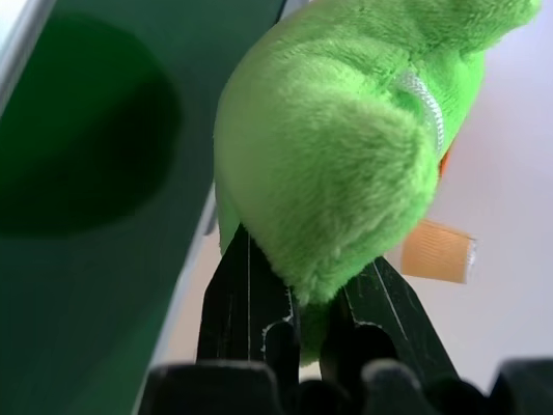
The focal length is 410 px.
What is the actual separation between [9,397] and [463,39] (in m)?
0.140

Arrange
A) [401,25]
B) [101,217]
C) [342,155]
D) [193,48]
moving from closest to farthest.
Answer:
[342,155]
[401,25]
[101,217]
[193,48]

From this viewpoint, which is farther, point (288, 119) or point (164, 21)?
point (164, 21)

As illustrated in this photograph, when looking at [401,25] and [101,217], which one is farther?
[101,217]

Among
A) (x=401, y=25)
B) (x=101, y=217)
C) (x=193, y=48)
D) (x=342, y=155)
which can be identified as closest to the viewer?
(x=342, y=155)

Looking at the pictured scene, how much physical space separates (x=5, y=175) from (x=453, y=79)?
107mm

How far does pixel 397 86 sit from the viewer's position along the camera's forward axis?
0.087 m

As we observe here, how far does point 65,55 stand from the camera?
0.334 feet

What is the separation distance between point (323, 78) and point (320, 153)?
0.024m

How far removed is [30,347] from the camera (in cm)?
10.6

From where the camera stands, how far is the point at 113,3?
11.1 centimetres

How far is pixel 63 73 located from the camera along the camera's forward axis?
102mm

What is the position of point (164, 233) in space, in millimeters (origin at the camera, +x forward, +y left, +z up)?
(144, 39, -9)

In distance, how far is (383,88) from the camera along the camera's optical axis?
0.278 feet

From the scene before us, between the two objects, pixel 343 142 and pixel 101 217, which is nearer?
pixel 343 142

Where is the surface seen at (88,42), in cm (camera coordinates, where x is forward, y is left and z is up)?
(10.7, 5.0, 4.4)

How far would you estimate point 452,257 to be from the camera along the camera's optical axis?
421 mm

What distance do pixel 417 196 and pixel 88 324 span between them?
4.11 inches

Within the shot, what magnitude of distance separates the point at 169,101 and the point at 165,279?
63mm

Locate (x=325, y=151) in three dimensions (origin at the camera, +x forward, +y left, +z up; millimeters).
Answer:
(62, -7, 8)

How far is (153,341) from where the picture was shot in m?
0.147

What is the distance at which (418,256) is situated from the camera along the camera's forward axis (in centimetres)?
42.9

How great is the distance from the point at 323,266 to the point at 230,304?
0.049 feet
